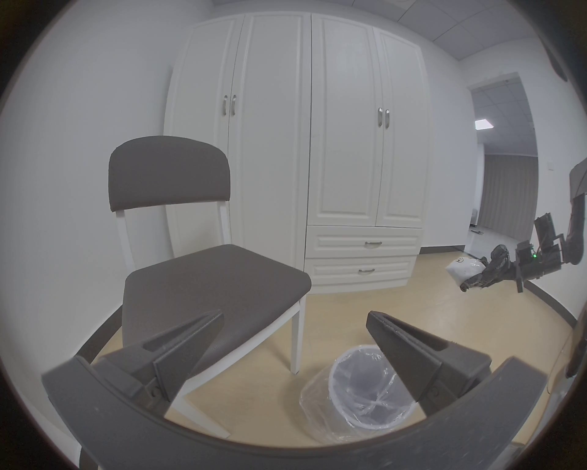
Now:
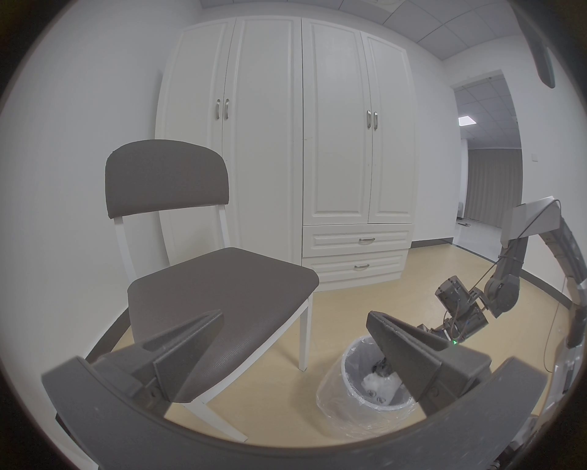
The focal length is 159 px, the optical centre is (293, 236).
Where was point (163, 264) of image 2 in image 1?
[167, 256]
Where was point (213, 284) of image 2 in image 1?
[204, 280]
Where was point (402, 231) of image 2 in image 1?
[411, 236]
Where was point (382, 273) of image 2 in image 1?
[387, 279]
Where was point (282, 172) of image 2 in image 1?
[288, 170]
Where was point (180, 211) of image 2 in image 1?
[186, 206]
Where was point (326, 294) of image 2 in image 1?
[328, 297]
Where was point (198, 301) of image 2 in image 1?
[186, 296]
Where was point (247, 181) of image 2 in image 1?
[251, 178]
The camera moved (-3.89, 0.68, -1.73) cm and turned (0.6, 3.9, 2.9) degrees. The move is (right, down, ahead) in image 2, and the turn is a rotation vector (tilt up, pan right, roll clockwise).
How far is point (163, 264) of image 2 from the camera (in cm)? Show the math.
In image 1: (167, 256)
Lens distortion: too large to triangulate
Depth by eye ≈ 94.9 cm
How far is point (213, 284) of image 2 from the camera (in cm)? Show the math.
In image 1: (204, 280)
Lens distortion: too large to triangulate
Depth by eye ≈ 31.9 cm
